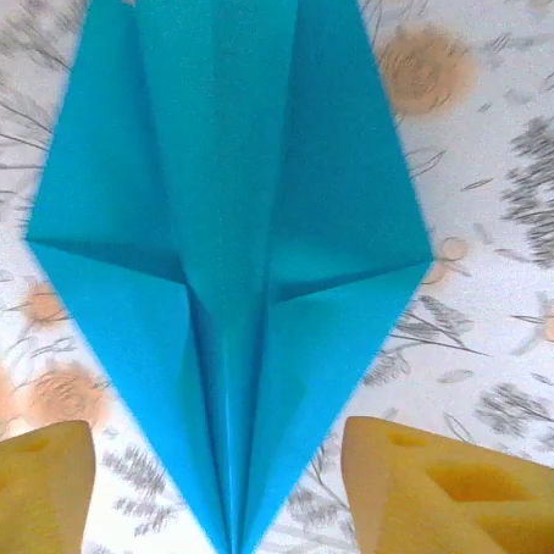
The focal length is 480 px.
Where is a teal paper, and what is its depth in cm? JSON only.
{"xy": [227, 233], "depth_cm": 15.1}
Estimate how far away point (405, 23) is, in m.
0.16
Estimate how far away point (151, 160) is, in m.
0.17
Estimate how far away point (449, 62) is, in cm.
16.3
